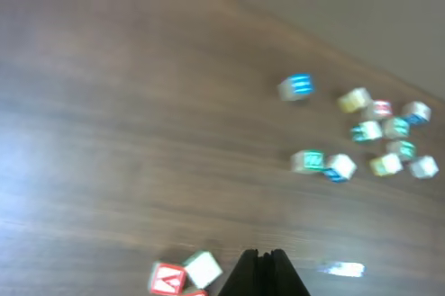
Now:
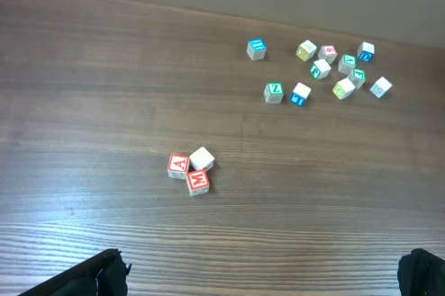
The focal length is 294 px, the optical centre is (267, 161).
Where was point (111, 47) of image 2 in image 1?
[80, 39]
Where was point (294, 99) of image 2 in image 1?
[329, 173]
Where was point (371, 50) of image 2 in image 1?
[426, 116]
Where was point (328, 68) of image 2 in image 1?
[377, 135]
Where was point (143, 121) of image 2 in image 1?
[119, 185]
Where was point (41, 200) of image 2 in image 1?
out of view
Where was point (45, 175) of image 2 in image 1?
out of view
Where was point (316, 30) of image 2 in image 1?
[369, 69]
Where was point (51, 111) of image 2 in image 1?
out of view
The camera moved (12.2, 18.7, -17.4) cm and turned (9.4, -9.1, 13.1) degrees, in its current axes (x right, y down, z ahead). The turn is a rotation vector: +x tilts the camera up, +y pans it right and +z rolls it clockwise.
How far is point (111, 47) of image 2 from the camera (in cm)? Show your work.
Match in image 1: (80, 39)
Lens distortion: small
With the camera's turn undone = (80, 39) rotated by (-9.4, 9.1, -13.1) degrees = (131, 134)
Parallax in y = 134 − 47 = 87 px
Pixels from centre = 134 − 161 = -27 px
Depth = (focal length × move down − pixels from centre × move ahead) / parallax = (294 × 18.7 − (-27) × (-17.4)) / 87 = (5497.8 − 469.8) / 87 = 5028 / 87 = 57.8 cm
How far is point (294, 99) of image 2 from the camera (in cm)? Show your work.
Match in image 1: (329, 173)
Lens distortion: small
With the camera's turn undone = (329, 173) rotated by (-9.4, 9.1, -13.1) degrees = (388, 202)
Parallax in y = 202 − 99 = 103 px
Pixels from centre = 202 − 161 = 41 px
Depth = (focal length × move down − pixels from centre × move ahead) / parallax = (294 × 18.7 − 41 × (-17.4)) / 103 = (5497.8 − (-713.4)) / 103 = 6211.2 / 103 = 60.3 cm
